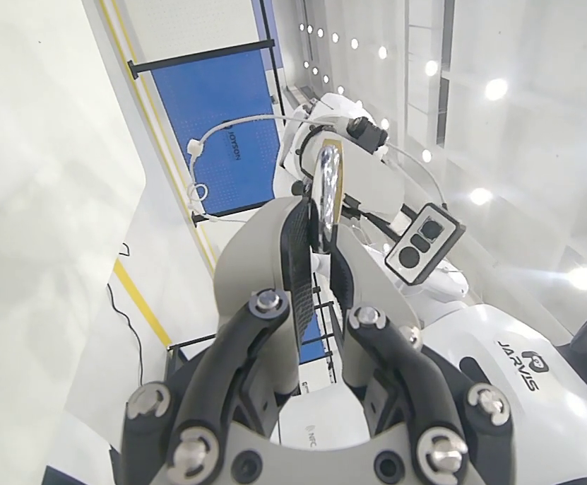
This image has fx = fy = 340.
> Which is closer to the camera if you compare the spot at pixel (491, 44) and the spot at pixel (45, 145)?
The spot at pixel (45, 145) is the nearer one.
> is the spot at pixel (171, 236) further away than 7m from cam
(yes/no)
no
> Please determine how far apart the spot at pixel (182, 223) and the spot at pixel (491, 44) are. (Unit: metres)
Around 8.69m, point to point.
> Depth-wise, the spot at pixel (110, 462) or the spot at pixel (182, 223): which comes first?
I'd say the spot at pixel (110, 462).
